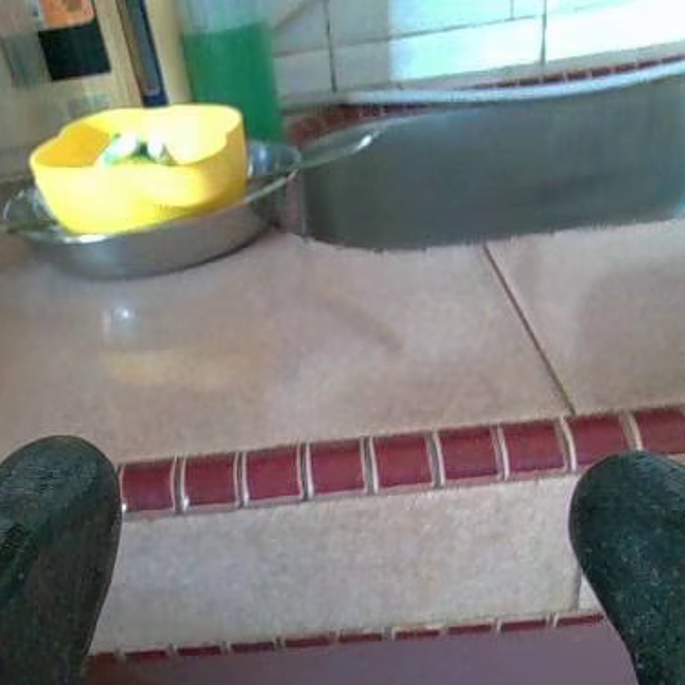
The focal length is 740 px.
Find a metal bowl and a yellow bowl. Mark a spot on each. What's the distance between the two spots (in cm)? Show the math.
Metal bowl: at (168, 246), depth ≈ 34.8 cm
Yellow bowl: at (95, 199), depth ≈ 33.4 cm
Offset across the image ≈ 3.6 cm
Depth offset = 34.8 - 33.4 = 1.4 cm
Total distance = sqrt(offset across the image^2 + depth offset^2) = sqrt(3.6^2 + 1.4^2) = 3.9 cm
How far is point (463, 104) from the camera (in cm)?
60.0
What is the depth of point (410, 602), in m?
0.247
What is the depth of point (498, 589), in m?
0.243
